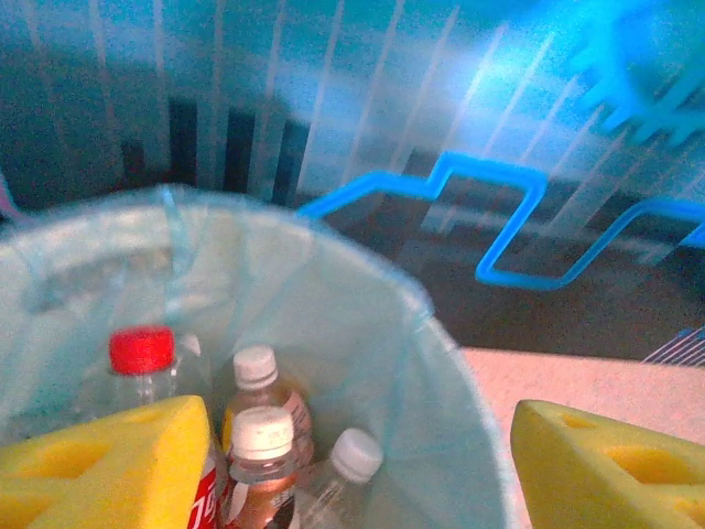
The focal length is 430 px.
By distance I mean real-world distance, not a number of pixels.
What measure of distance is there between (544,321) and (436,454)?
41.6 centimetres

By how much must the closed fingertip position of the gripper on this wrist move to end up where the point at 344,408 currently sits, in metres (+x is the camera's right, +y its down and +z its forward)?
(-0.007, 0.066, 0.204)

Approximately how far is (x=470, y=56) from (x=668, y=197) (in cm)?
27.4

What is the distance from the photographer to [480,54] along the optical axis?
0.308 meters

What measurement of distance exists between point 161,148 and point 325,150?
0.433ft

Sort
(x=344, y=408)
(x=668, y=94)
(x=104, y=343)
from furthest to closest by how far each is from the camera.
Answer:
(x=668, y=94) → (x=344, y=408) → (x=104, y=343)

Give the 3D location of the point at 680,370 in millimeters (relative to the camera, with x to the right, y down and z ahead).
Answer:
(543, 177, 702)

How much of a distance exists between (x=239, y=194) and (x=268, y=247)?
0.484 feet

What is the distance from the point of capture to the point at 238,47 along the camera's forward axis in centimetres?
29.2

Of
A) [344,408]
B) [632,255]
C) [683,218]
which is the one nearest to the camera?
[344,408]

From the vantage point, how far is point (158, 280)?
0.853 ft

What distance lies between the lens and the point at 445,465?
8.55 inches

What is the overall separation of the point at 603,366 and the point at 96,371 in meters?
0.685

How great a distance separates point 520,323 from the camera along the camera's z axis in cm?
57.6

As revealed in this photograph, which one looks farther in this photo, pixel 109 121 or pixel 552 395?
pixel 552 395

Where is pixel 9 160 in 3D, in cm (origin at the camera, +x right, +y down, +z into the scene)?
(-27.3, -8.2, 33.8)

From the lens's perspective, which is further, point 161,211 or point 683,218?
point 683,218

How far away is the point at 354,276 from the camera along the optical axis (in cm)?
24.7

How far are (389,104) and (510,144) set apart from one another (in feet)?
0.379

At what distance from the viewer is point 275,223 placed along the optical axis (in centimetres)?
24.7

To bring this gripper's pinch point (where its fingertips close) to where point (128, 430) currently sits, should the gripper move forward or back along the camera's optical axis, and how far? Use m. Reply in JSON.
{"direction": "back", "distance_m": 0.020}

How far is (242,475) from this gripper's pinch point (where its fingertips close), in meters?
0.158

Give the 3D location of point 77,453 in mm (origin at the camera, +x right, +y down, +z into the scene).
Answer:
(-46, 32, 70)

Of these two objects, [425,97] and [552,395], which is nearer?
[425,97]

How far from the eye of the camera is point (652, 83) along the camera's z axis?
0.335 metres

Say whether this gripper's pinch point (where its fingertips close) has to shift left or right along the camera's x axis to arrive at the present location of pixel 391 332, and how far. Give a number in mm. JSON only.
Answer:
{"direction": "right", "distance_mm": 21}

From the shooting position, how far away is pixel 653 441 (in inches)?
2.75
